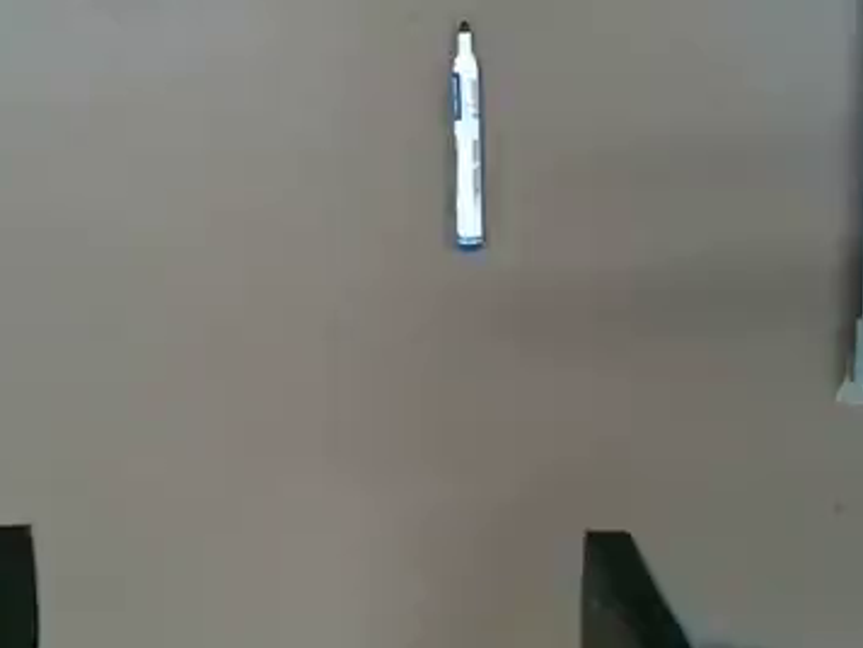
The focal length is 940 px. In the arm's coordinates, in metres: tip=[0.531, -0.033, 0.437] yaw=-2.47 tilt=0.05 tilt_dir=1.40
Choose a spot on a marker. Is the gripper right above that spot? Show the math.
Marker: pixel (465, 68)
Where the gripper would land: (389, 211)
Error right in the image ≈ 0.046 m
Error up in the image ≈ 0.086 m
Image right, in the arm's axes = (cos(yaw), sin(yaw)) = (cos(-2.47), sin(-2.47)) = (-0.783, -0.622)
Image up, in the arm's axes = (-sin(yaw), cos(yaw)) = (0.622, -0.783)
Move = error right × image right + error up × image up = 0.046 × (-0.783, -0.622) + 0.086 × (0.622, -0.783) = (0.017, -0.096) m
Target = tip + move = (0.531, -0.033) + (0.017, -0.096) = (0.548, -0.129) m
Length of the move = √(0.017² + (-0.096)²) = 0.097 m
Lined up (within 0.02 m)? 0.097 ≥ 0.02, so no
